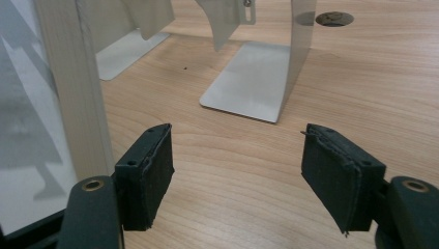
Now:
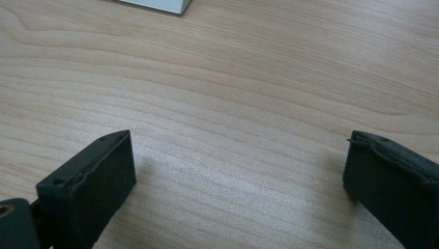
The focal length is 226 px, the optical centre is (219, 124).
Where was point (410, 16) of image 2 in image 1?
out of view
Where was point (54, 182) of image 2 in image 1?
on the gripper
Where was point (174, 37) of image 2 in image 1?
[272, 141]
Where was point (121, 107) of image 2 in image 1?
[241, 194]
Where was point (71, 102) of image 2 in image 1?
[205, 188]
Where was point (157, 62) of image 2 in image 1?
[263, 160]
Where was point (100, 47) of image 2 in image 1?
[220, 147]
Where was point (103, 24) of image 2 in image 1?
[220, 129]
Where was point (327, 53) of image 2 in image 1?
[401, 156]
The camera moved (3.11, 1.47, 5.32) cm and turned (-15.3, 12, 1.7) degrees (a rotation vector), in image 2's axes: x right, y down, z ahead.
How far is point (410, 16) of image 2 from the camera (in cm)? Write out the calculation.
Match in image 1: out of view, so can't triangulate
Depth ≈ 14.2 cm
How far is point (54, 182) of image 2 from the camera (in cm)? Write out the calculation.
Match in image 1: it moves with the camera, so can't triangulate
Depth ≈ 5.5 cm
